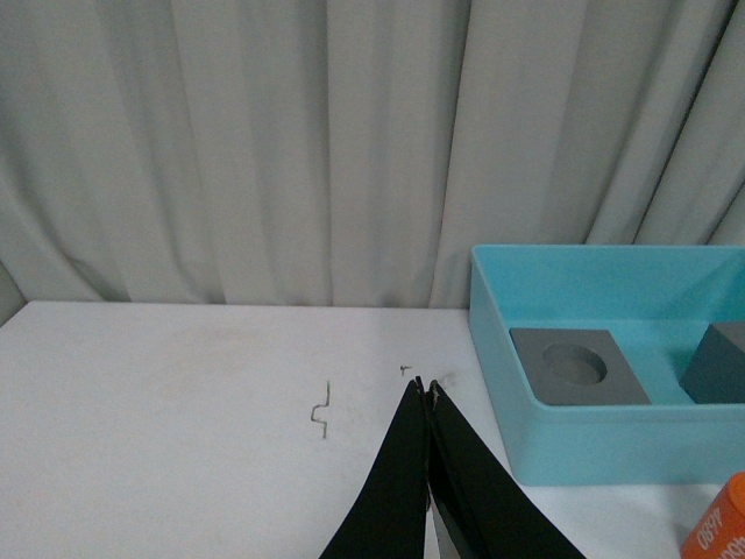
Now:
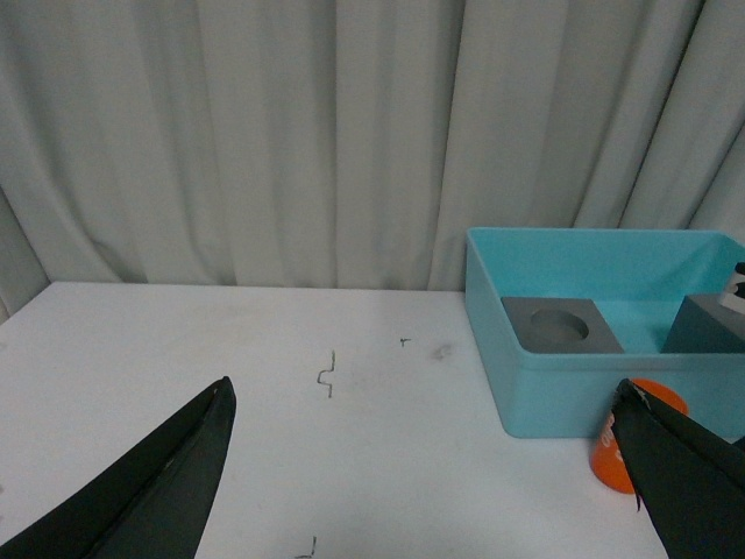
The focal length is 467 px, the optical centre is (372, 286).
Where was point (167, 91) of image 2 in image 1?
[140, 100]
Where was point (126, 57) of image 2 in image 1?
[92, 64]
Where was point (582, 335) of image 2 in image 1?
[600, 375]
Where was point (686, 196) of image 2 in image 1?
[710, 209]
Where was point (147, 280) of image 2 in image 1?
[130, 298]
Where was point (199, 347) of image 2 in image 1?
[184, 378]
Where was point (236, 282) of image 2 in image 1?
[225, 300]
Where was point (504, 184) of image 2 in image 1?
[513, 198]
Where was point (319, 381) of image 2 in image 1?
[313, 418]
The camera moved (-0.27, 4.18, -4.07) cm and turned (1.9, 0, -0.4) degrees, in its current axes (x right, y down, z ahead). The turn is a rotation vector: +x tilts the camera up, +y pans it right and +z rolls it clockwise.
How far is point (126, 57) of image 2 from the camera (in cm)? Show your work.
In image 1: (92, 64)
Lens distortion: small
With the camera's turn undone = (92, 64) rotated by (-1.9, 0, 0.4) degrees = (98, 81)
Disparity in x = 98 - 126 = -28 px
Pixels from centre = 98 - 372 = -274 px
Depth = (focal length × move right - pixels from centre × move ahead) / disparity = (467 × (-0.27) - (-274) × (-4.07)) / (-28) = (-126.09 - 1115.18) / (-28) = -1241.27 / (-28) = 44.3 cm
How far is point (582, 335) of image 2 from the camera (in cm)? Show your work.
In image 1: (600, 375)
Lens distortion: small
With the camera's turn undone = (600, 375) rotated by (-1.9, 0, 0.4) degrees = (601, 393)
Disparity in y = 393 - 335 = 58 px
Pixels from centre = 393 - 286 = 107 px
Depth = (focal length × move down - pixels from centre × move ahead) / disparity = (467 × 4.18 - 107 × (-4.07)) / 58 = (1952.06 - (-435.49)) / 58 = 2387.55 / 58 = 41.2 cm
